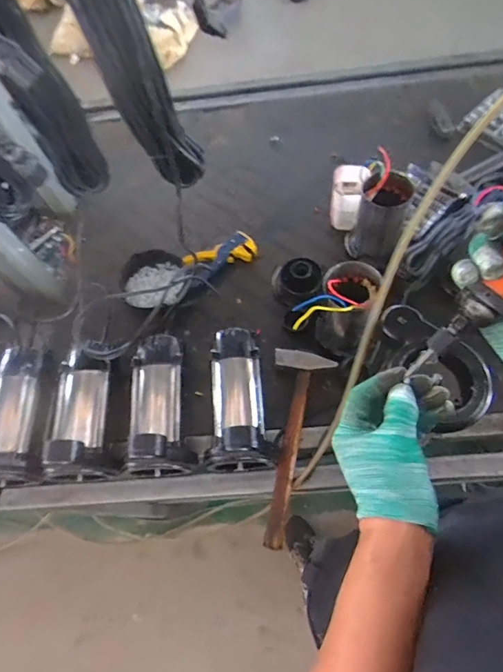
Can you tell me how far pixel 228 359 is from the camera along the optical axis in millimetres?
668

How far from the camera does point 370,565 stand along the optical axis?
1.022 ft

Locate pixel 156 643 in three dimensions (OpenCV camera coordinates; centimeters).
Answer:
(-29.9, 96.2, 123.2)

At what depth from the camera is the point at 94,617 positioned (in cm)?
128.4

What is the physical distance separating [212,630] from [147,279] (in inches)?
43.59

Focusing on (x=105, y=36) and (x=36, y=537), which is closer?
(x=105, y=36)

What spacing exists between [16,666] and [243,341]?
1388 millimetres

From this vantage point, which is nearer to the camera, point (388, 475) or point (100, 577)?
point (388, 475)

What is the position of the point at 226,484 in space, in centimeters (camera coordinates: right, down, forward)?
(-4.4, 25.5, 67.9)

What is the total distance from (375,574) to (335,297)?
379 millimetres

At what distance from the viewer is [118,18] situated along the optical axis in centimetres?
33.9

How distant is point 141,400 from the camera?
26.44 inches

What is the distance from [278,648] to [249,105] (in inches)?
62.35

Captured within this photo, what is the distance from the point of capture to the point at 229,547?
1.341m

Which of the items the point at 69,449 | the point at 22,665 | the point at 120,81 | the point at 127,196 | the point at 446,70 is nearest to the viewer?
the point at 120,81

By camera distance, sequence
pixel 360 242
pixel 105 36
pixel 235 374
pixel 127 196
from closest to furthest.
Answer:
1. pixel 105 36
2. pixel 235 374
3. pixel 360 242
4. pixel 127 196

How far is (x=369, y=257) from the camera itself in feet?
2.609

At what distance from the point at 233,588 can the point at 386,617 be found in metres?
1.173

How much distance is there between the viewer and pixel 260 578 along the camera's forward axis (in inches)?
50.70

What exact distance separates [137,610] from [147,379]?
1030 mm

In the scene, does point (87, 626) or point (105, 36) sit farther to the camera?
point (87, 626)

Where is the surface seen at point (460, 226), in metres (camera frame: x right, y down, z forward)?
(0.420, -0.219, 0.800)

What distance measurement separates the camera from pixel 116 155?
0.866 meters
